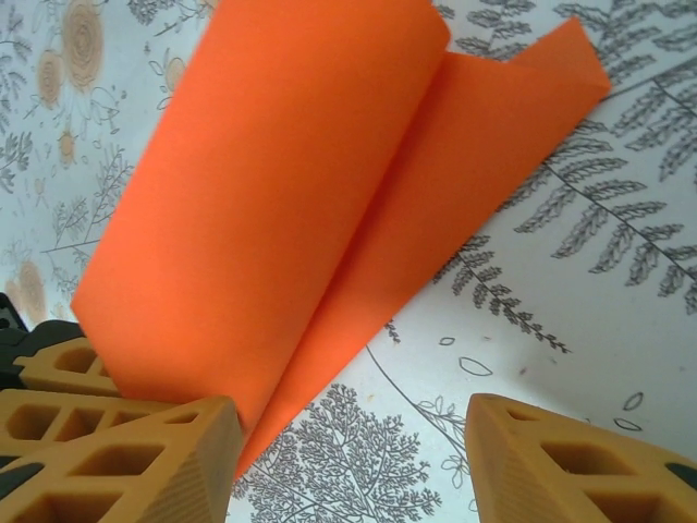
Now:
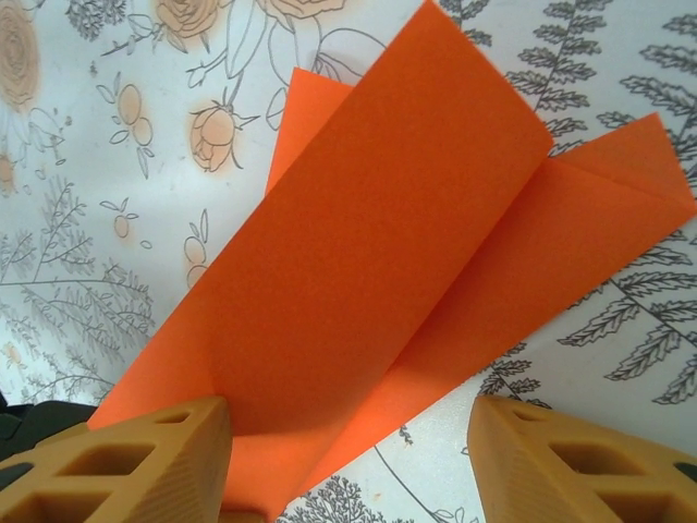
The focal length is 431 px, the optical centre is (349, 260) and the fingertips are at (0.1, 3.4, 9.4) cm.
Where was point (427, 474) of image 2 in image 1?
[412, 370]
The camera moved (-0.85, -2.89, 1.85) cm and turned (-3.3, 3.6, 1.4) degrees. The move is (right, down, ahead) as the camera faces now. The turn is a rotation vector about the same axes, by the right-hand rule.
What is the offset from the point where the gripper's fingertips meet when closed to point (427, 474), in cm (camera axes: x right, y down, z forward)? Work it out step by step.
Match in image 1: (412, 370)
Lens distortion: small
Without the rotation = (412, 370) rotated by (3.3, -3.6, -1.4) degrees = (386, 342)
Parallax in y = 342 - 474 = -132 px
Pixels from centre = 342 - 260 = 82 px
Depth = (focal length * move down - pixels from centre * move ahead) / parallax = (431 * (-2.89) - 82 * 1.85) / (-132) = (-1245.59 - 151.7) / (-132) = -1397.29 / (-132) = 10.6 cm
Right of the camera = (x - centre x) * depth / focal length = (427 - 349) * 10.6 / 431 = 1.9 cm
Down from the camera = (y - centre y) * depth / focal length = (474 - 260) * 10.6 / 431 = 5.3 cm
From the fingertips = (right, down, depth) - fingertips = (1.9, 5.3, 10.6) - (0.1, 3.4, 9.4) = (1.8, 1.9, 1.2) cm
If I closed now, would that point be between the fingertips? no
